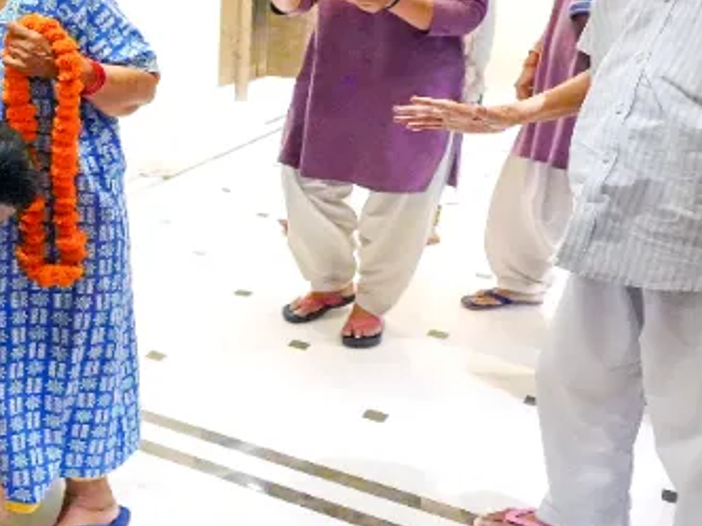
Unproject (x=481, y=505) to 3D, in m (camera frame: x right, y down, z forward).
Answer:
(0.26, 0.50, 1.94)

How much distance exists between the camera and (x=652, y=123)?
4.16 ft

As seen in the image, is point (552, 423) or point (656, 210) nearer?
point (656, 210)

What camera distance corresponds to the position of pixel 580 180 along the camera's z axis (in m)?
1.38

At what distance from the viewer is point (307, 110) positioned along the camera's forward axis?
243 cm

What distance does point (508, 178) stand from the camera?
2.86 metres

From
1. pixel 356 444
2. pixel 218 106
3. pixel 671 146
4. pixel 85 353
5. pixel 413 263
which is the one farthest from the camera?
pixel 218 106

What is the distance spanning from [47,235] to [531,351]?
164cm

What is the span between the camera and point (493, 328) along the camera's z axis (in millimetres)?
2804

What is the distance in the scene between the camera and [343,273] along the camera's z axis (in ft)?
9.01

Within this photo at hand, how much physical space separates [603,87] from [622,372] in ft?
1.61

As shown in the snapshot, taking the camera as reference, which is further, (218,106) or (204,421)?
(218,106)

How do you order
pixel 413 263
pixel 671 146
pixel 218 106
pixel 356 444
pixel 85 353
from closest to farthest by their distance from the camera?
pixel 671 146, pixel 85 353, pixel 356 444, pixel 413 263, pixel 218 106

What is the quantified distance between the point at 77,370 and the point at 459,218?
2510 mm

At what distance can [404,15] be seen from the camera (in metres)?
2.13

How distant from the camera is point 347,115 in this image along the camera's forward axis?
2370 millimetres

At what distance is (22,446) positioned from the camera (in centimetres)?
154

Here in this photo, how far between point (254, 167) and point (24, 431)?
293cm

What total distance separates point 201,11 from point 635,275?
315 centimetres

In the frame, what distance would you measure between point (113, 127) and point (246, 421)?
928mm

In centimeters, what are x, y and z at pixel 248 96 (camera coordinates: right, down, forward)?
(-68, -110, 577)

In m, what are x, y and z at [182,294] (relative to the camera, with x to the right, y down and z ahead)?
(-0.54, 0.10, 2.83)

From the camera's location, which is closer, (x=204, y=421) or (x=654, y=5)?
(x=654, y=5)
